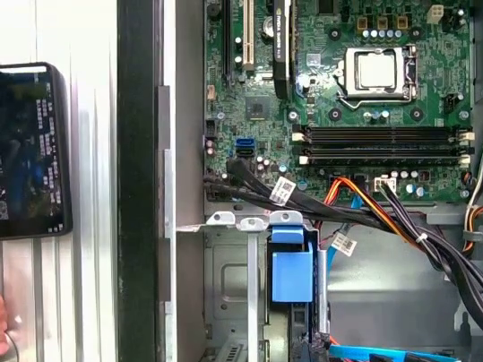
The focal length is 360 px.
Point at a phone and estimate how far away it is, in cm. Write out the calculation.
Location: (31, 147)
Edges: (36, 63), (36, 236)
Size in the image = 236 - 63 = 173 px
True size ≈ 16.4 cm
Distance = focal length × true size / size in the image = 360 × 16.4 / 173 = 34.1 cm
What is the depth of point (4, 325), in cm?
34.4
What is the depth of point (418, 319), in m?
0.342
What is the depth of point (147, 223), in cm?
17.0
